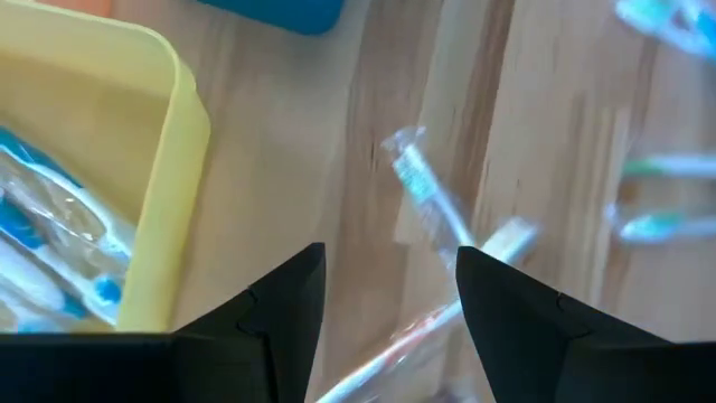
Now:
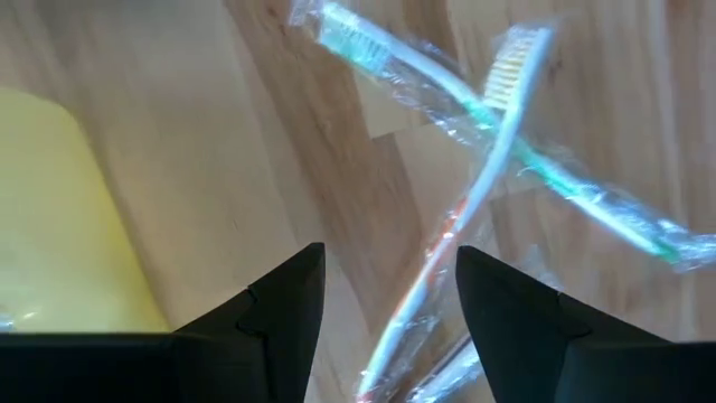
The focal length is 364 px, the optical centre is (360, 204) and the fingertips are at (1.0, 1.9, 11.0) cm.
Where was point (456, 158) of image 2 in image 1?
[444, 283]
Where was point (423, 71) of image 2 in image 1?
[448, 215]
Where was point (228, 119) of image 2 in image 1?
[307, 180]
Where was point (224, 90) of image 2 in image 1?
[316, 161]
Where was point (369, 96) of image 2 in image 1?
[406, 214]
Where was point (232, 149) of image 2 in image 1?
[298, 200]
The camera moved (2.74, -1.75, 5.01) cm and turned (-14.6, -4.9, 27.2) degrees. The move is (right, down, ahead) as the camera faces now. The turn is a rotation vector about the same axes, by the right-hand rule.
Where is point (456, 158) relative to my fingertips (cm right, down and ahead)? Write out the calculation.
In image 1: (444, 283)
Lens distortion: small
Corrected for the turn = (444, 283) rotated by (14.6, 4.9, -27.2) degrees = (481, 138)
Disparity in x = 481 − 456 = 25 px
Pixels from centre = 481 − 360 = 121 px
Depth = (focal length × move right − pixels from centre × move ahead) ÷ disparity = (364 × 2.74 − 121 × 5.01) ÷ 25 = (997.36 − 606.21) ÷ 25 = 391.15 ÷ 25 = 15.6 cm
Right of the camera = (x − centre x) × depth ÷ focal length = (456 − 360) × 15.6 ÷ 364 = 4.1 cm
Down from the camera = (y − centre y) × depth ÷ focal length = (158 − 204) × 15.6 ÷ 364 = -2.0 cm
From the fingertips = (right, down, depth) − fingertips = (4.1, -2.0, 15.6) − (1.0, 1.9, 11.0) = (3.1, -3.9, 4.6) cm
Would closing now pinch that exact spot? no
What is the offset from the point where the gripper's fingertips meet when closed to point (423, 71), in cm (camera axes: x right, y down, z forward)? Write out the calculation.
In image 1: (448, 215)
Lens distortion: small
Corrected for the turn = (448, 215) rotated by (14.6, 4.9, -27.2) degrees = (457, 71)
Disparity in x = 457 − 423 = 34 px
Pixels from centre = 457 − 360 = 97 px
Depth = (focal length × move right − pixels from centre × move ahead) ÷ disparity = (364 × 2.74 − 97 × 5.01) ÷ 34 = (997.36 − 485.97) ÷ 34 = 511.39 ÷ 34 = 15.0 cm
Right of the camera = (x − centre x) × depth ÷ focal length = (423 − 360) × 15.0 ÷ 364 = 2.6 cm
Down from the camera = (y − centre y) × depth ÷ focal length = (71 − 204) × 15.0 ÷ 364 = -5.5 cm
From the fingertips = (right, down, depth) − fingertips = (2.6, -5.5, 15.0) − (1.0, 1.9, 11.0) = (1.6, -7.4, 4.0) cm
Would closing now pinch that exact spot? no
